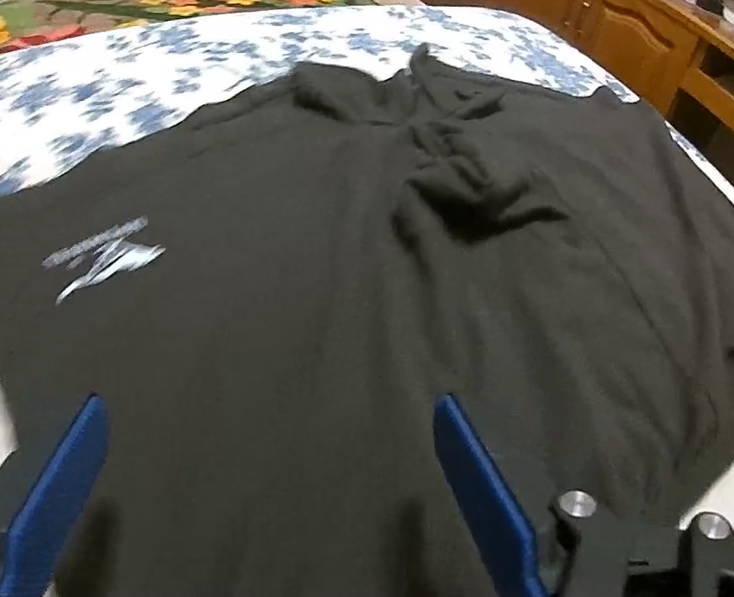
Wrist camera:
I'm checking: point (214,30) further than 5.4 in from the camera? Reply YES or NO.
YES
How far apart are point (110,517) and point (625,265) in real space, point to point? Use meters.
0.232 m
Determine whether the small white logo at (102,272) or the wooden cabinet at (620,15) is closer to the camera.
the small white logo
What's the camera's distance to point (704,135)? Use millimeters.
1258 mm
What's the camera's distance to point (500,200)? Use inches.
8.5 in
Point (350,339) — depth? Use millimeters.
177 mm
